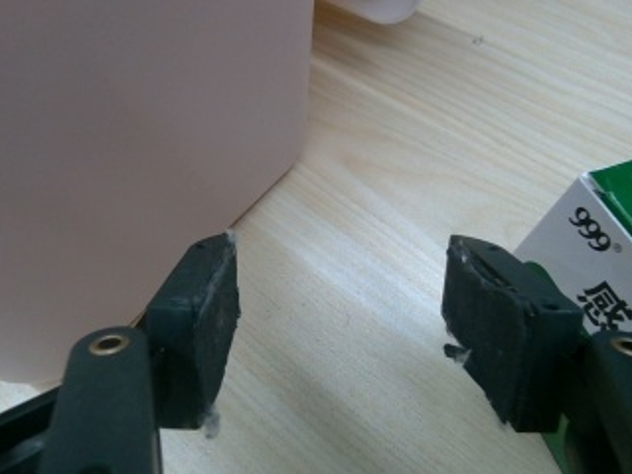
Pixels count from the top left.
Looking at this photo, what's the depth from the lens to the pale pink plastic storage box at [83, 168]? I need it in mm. 96
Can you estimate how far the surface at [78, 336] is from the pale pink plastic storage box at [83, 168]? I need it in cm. 5.9
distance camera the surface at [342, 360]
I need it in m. 0.148
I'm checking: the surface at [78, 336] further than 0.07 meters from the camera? yes
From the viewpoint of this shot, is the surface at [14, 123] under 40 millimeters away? no
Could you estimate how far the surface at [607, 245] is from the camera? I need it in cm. 9.7
